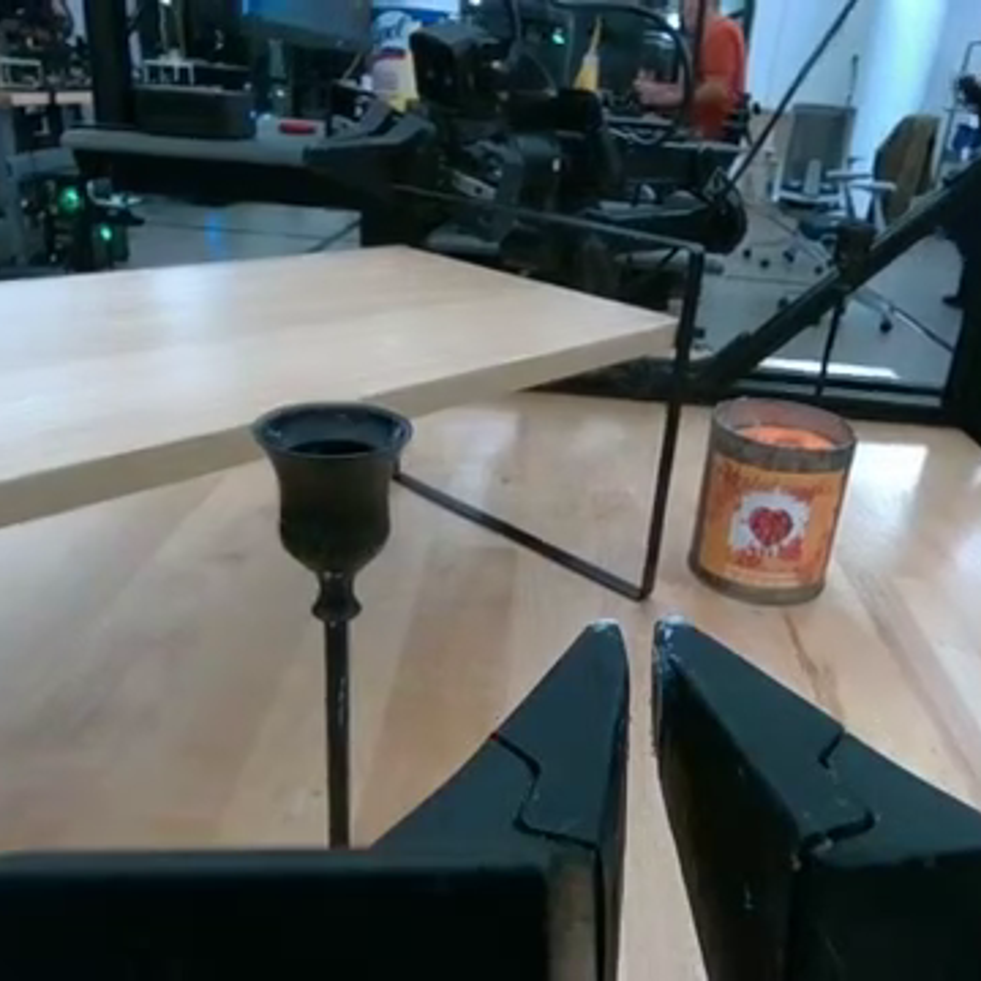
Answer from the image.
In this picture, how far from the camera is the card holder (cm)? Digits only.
not in this picture
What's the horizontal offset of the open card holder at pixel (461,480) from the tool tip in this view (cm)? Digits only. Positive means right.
not visible
